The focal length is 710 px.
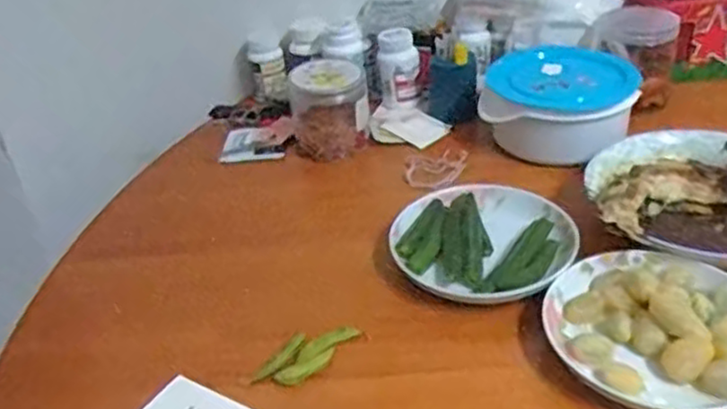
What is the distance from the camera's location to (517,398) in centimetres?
49.0

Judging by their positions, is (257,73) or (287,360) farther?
(257,73)

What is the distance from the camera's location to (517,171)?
747 mm

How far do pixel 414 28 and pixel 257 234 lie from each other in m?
0.34

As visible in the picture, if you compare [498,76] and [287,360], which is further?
[498,76]

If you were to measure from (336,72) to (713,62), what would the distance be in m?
0.47

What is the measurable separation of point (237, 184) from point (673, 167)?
0.44 m

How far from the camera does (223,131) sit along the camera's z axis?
0.88 m

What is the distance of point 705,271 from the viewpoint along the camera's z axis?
21.55 inches

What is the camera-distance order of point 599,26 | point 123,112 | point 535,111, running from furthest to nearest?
point 123,112 > point 599,26 > point 535,111

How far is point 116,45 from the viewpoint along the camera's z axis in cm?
86.9

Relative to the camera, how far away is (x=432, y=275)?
0.59 metres

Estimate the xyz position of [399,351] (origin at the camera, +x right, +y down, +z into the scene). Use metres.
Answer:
(0.027, 0.110, 0.537)

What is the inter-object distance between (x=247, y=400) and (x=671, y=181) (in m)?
0.41

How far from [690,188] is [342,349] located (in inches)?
13.53

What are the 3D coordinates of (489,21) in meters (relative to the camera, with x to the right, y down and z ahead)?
(0.162, -0.235, 0.897)

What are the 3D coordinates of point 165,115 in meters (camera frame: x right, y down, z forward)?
(-0.282, -0.128, 1.001)

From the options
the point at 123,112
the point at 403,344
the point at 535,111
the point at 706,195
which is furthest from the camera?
the point at 123,112

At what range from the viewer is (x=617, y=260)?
1.859 ft

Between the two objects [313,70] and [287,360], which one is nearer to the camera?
[287,360]

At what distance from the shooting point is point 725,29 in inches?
33.45

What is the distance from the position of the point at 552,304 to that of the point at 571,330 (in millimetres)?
23

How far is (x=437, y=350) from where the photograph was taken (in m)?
0.53
